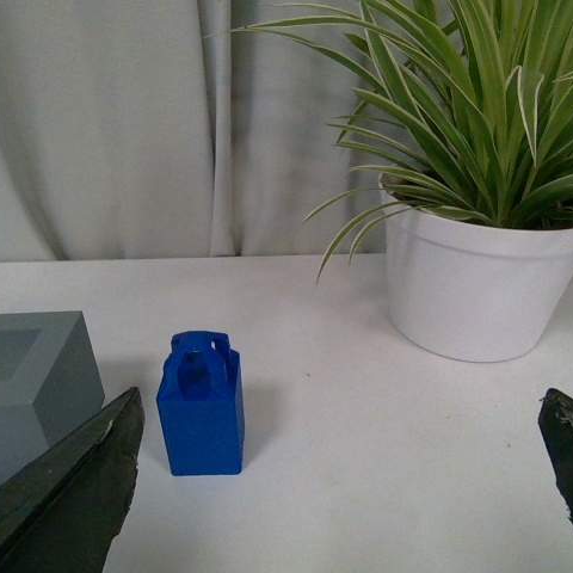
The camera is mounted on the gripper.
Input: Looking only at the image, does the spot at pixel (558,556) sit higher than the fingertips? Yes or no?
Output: No.
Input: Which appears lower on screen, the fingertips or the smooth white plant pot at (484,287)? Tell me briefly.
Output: In the picture, the fingertips appear lower than the smooth white plant pot at (484,287).
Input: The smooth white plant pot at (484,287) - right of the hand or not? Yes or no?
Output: yes
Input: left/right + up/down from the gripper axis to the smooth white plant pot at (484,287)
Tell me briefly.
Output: Move 13.8 centimeters right and 10.9 centimeters down.
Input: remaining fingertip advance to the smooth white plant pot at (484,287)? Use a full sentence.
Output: Along the gripper's pointing direction, the smooth white plant pot at (484,287) lies ahead of the fingertips by 24.1 centimeters.
